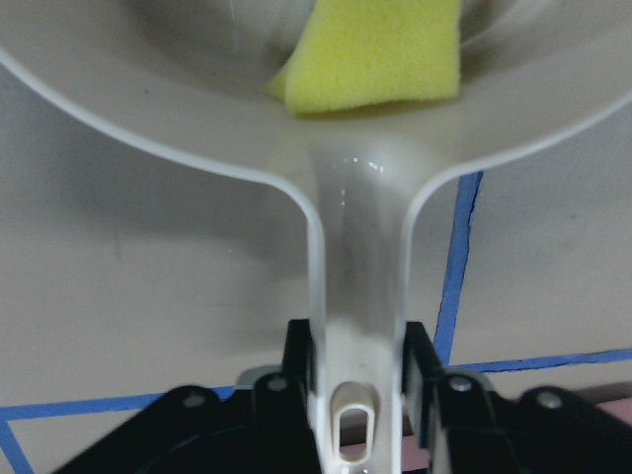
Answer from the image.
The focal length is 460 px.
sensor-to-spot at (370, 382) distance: 5.6 inches
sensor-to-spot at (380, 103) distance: 5.7 inches
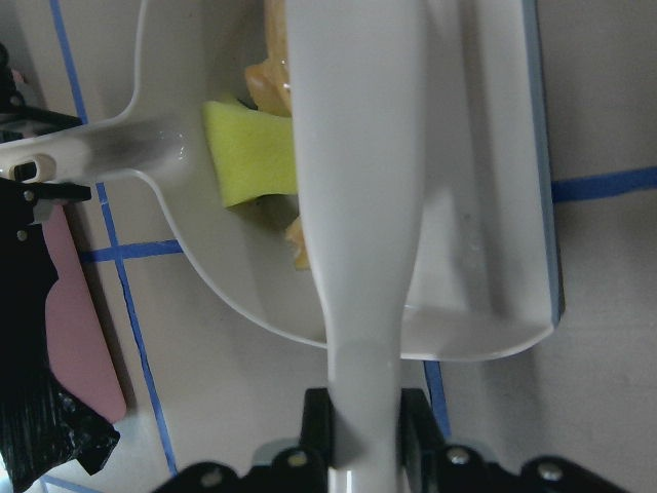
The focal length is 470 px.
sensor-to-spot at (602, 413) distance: 8.6 inches
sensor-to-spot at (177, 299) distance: 13.8 inches
